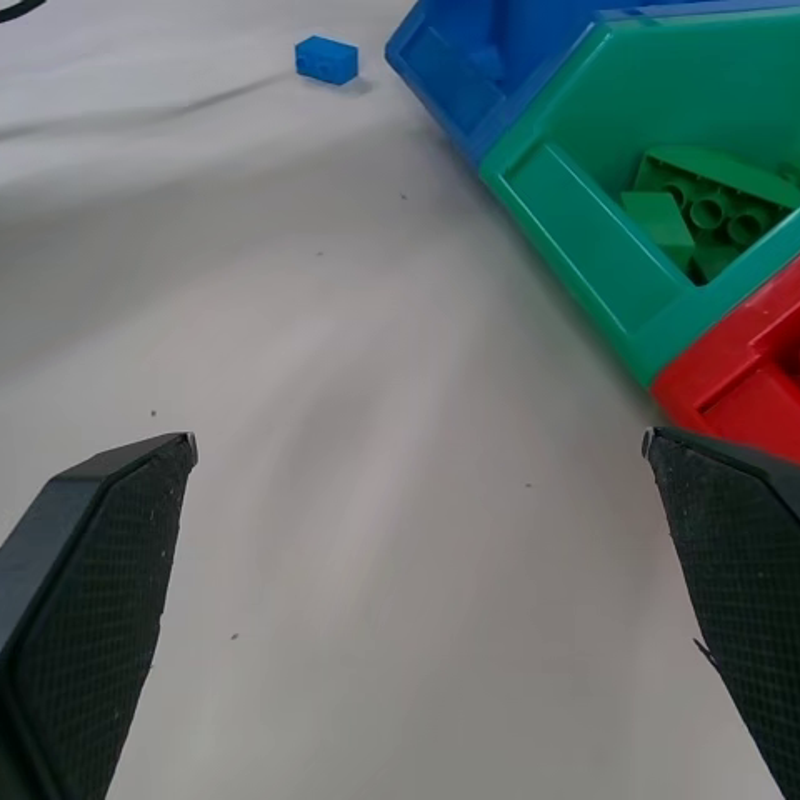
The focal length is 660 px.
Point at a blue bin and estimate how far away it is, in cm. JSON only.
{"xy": [452, 59], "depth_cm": 30.4}
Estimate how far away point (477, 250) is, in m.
0.272
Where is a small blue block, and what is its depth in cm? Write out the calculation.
Pixel: (325, 59)
Endpoints: (296, 53), (357, 68)
Size in the image = sqrt((357 - 296)^2 + (68 - 53)^2) = 63 px
Actual size: about 3.6 cm
Distance = focal length * actual size / size in the image = 660 * 3.6 / 63 = 37.7 cm
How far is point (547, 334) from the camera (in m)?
0.237
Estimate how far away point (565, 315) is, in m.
0.243
